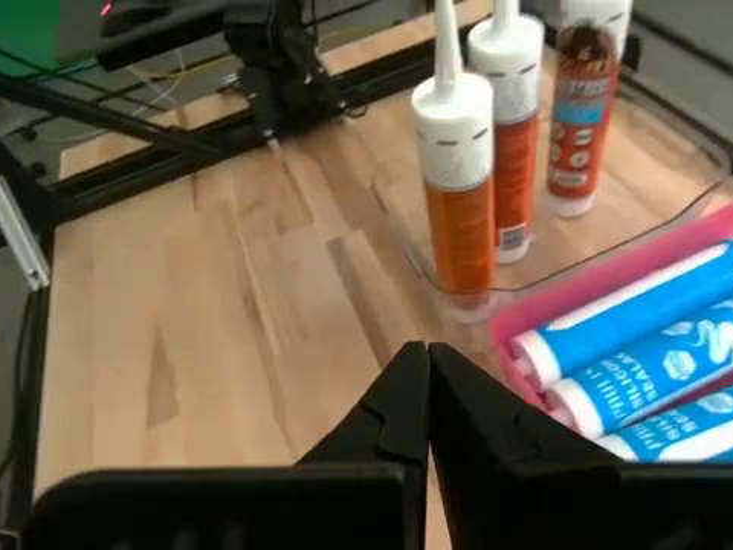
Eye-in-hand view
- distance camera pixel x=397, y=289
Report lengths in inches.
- 19 in
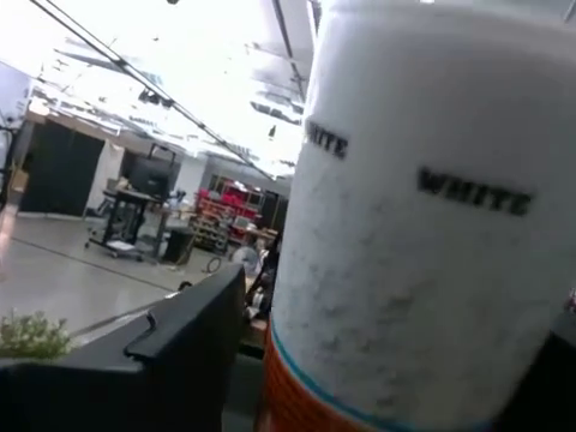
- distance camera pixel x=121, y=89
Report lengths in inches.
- 197 in
